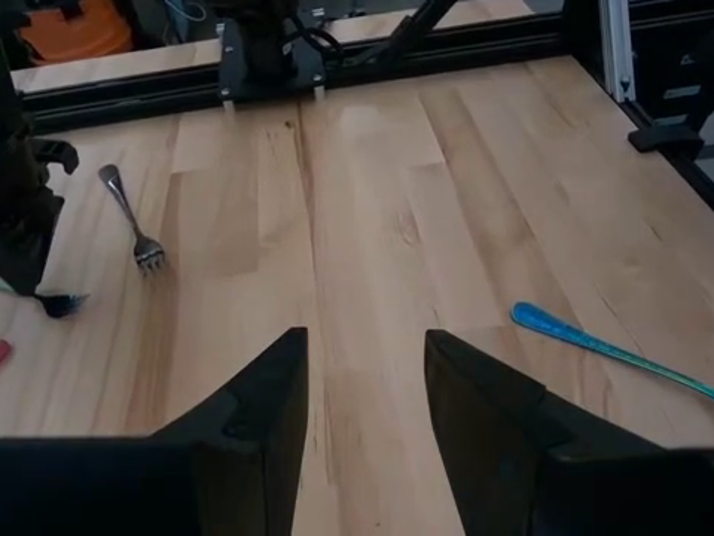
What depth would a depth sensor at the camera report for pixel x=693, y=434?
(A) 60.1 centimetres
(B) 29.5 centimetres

B

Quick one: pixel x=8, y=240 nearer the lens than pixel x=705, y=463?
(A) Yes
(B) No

B

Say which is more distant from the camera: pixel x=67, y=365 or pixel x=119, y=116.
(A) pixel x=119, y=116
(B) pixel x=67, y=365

A

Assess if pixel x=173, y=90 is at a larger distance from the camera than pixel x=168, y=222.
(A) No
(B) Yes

B

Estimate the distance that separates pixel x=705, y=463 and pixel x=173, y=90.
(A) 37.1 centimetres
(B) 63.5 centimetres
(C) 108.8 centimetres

B

